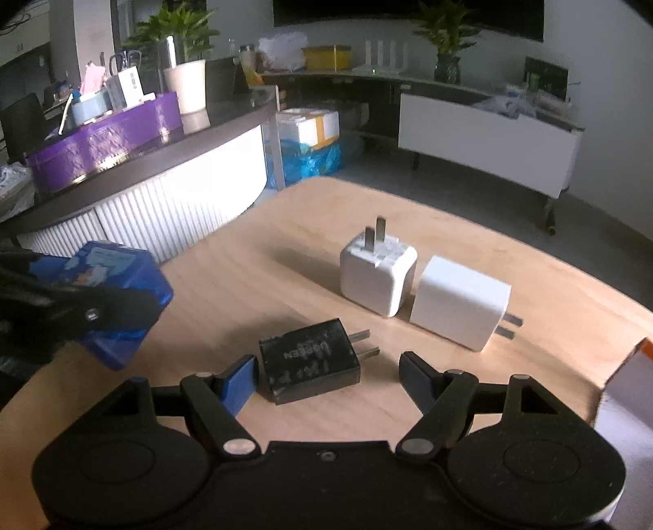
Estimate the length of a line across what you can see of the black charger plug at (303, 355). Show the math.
Physical size ~ 3.3 cm
Edge pixels: (296, 330), (315, 395)
Apparent size = sqrt((315 - 296)**2 + (395 - 330)**2) = 68 px
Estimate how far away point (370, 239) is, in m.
0.159
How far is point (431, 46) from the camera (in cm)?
93.0
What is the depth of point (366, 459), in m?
0.053
